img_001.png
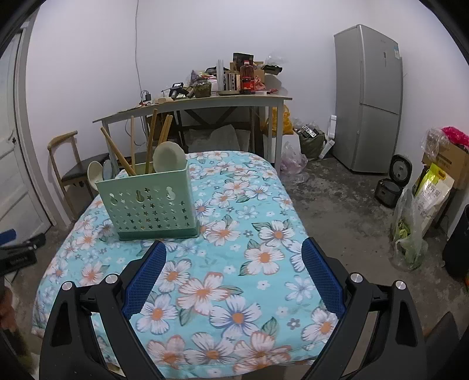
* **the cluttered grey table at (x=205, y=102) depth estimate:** 801 millimeters.
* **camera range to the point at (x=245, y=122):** 1725 millimeters.
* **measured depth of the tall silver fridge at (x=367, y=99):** 1159 millimeters.
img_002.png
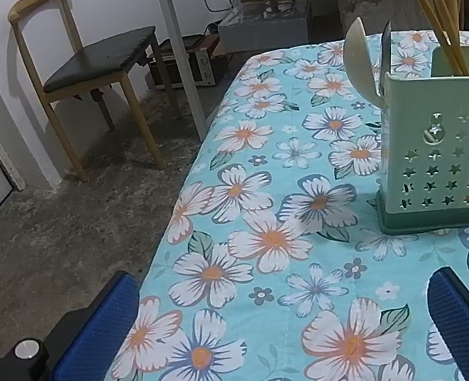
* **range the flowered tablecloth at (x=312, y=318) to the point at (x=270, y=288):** 41 millimeters.
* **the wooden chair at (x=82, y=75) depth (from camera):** 1035 millimeters.
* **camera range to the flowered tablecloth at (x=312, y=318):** 242 millimeters.
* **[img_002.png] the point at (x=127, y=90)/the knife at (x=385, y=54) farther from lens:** The point at (x=127, y=90).
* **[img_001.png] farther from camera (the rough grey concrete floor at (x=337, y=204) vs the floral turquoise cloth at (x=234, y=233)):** The rough grey concrete floor.
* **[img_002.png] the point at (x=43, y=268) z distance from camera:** 1028 millimeters.
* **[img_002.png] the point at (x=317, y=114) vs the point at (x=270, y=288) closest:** The point at (x=270, y=288).
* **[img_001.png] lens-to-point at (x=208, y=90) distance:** 1060 millimeters.
